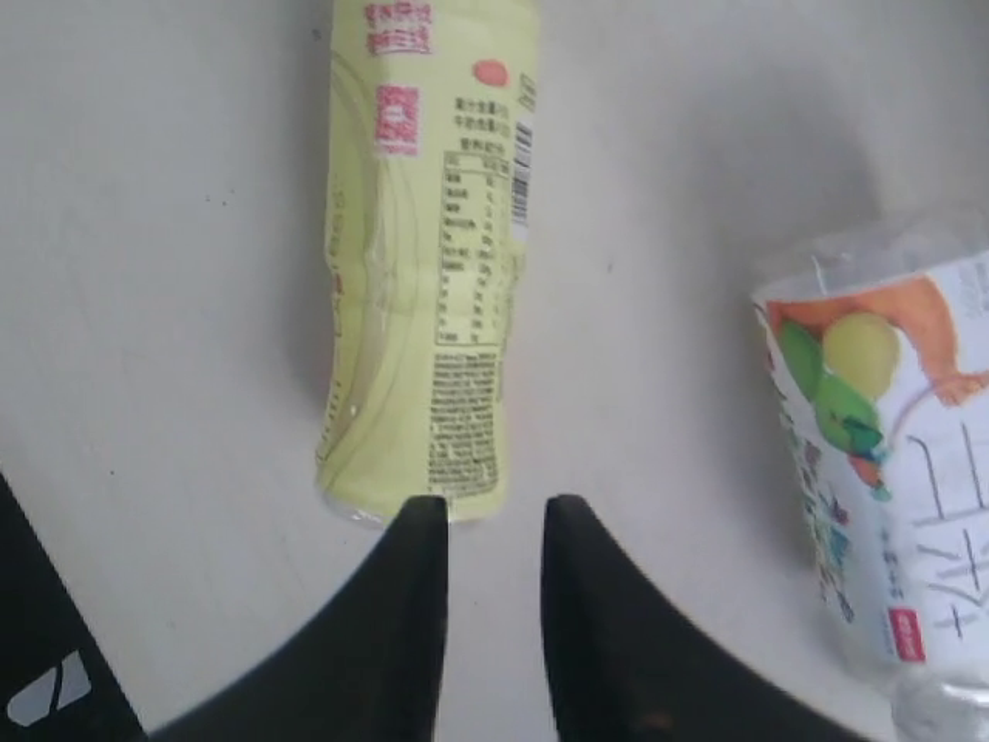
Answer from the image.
the yellow bottle near <419, 279> horizontal side vs hand ... left
gripper advance to level with the fruit-label bottle near <873, 466> (cm) ... 9.1
Aim at the yellow bottle near <419, 279> image vertical direction ... up
the yellow bottle near <419, 279> z-depth (cm) ... 21.6
the fruit-label bottle near <873, 466> sideways distance from gripper (cm; use signs: + is left) ... -11.1
